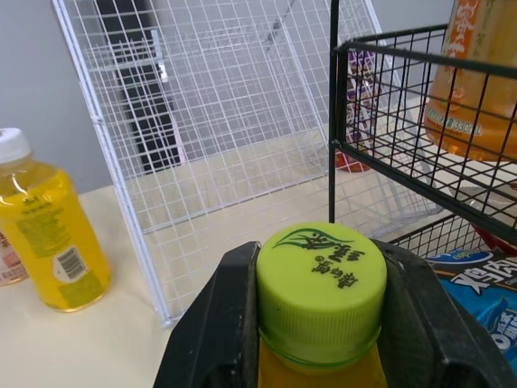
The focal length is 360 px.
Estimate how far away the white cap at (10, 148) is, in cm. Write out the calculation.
Real size ≈ 2.3 cm
Edge pixels: (9, 129), (12, 161)
Size in pixels = √((12 − 9)² + (161 − 129)²) = 32 px
Distance from the camera = focal length × real size ÷ size in pixels = 360 × 2.3 ÷ 32 = 25.9 cm
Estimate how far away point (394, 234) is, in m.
0.336
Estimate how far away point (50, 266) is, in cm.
29.1
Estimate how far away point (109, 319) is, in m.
0.320
